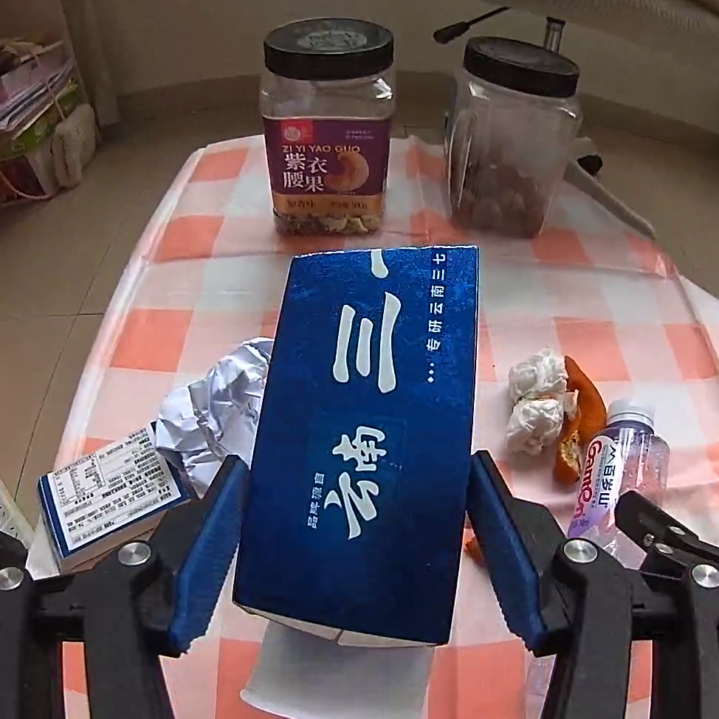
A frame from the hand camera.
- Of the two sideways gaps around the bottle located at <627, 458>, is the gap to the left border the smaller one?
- No
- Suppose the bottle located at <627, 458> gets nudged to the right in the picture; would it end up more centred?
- No
